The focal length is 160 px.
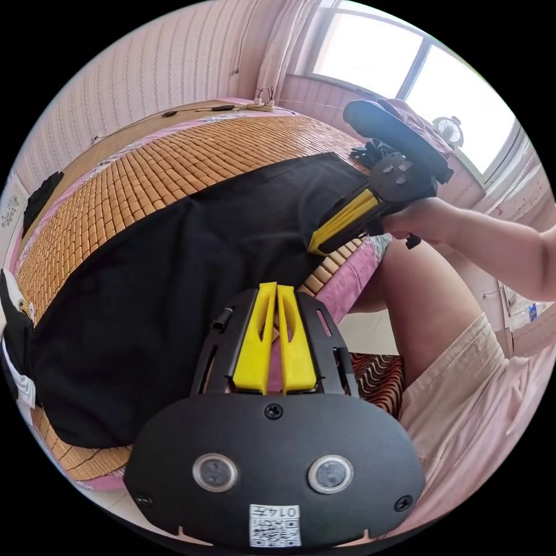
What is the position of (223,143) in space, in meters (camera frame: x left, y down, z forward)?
(0.197, -0.481, 0.422)

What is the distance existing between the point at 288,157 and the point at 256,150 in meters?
0.110

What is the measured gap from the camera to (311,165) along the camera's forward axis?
1.356ft

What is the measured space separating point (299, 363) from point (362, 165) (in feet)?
2.566

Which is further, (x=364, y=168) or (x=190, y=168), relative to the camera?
(x=364, y=168)

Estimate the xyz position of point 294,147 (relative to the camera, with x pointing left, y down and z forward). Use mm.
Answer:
(-52, -503, 484)

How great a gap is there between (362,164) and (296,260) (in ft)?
2.082

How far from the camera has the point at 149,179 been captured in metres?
0.303

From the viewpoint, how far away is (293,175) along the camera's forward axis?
36.8 cm

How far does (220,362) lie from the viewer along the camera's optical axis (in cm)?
6.5

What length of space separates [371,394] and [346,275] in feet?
0.727

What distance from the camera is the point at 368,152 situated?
1.587ft

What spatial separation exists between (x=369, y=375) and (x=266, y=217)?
0.367 metres

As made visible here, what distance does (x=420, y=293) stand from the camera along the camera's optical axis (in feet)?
0.802

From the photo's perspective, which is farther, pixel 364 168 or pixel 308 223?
pixel 364 168

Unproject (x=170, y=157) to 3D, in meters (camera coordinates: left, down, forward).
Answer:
(0.350, -0.398, 0.353)

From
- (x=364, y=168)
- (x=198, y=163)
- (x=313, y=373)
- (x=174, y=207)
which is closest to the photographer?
(x=313, y=373)

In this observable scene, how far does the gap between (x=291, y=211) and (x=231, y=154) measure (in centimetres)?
31.4

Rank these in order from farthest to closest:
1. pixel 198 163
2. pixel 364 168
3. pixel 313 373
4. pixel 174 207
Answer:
pixel 364 168 → pixel 198 163 → pixel 174 207 → pixel 313 373

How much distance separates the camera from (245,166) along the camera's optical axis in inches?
14.53

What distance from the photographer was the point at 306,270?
0.835ft

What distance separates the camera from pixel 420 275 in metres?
0.257

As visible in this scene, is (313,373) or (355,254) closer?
(313,373)
